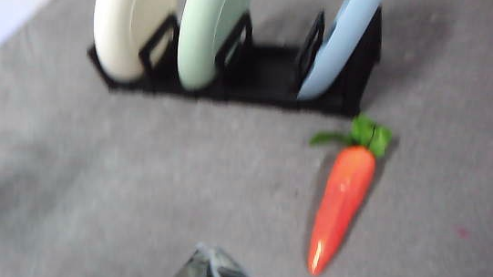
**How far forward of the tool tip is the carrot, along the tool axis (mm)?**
About 305 mm

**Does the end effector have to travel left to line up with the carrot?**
No

